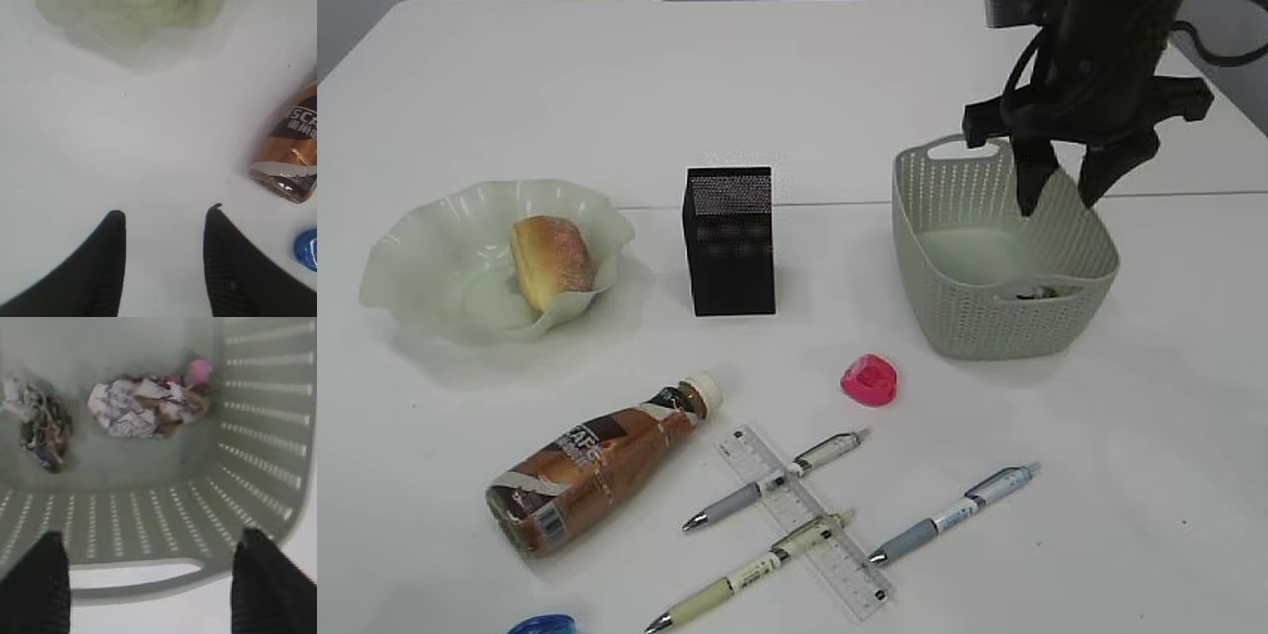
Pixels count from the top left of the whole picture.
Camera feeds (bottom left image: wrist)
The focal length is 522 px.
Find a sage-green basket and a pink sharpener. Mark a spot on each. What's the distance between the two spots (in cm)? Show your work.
Sage-green basket: at (76, 520), depth ≈ 23.6 cm
Pink sharpener: at (199, 373), depth ≈ 25.3 cm
Offset across the image ≈ 8.9 cm
Depth offset = 25.3 - 23.6 = 1.7 cm
Total distance = sqrt(offset across the image^2 + depth offset^2) = sqrt(8.9^2 + 1.7^2) = 9.1 cm
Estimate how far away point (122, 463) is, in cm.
26.8
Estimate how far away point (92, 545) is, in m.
0.209
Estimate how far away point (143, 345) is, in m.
0.263
